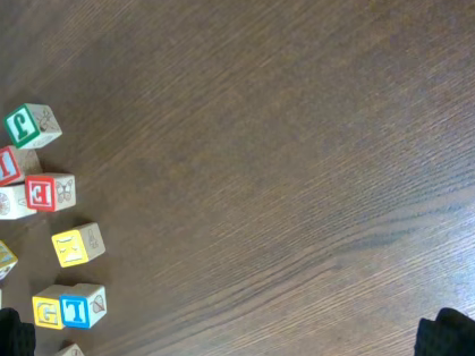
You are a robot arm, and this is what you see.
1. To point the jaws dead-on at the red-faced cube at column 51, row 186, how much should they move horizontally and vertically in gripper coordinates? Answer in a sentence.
It's 136 millimeters to the left and 53 millimeters down in the gripper's frame.
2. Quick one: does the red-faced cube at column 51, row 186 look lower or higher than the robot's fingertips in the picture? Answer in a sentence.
In the picture, the red-faced cube at column 51, row 186 appears higher than the robot's fingertips.
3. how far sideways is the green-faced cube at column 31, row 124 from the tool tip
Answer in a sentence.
It comes to 151 millimeters to the left.
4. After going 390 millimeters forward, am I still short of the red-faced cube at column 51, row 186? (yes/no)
no
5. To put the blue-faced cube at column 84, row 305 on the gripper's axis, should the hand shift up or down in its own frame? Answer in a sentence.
The gripper should go down.
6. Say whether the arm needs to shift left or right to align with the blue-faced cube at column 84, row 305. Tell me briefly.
Left, I think.
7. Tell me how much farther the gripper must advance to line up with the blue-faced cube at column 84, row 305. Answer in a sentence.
I'd say 190 millimeters.
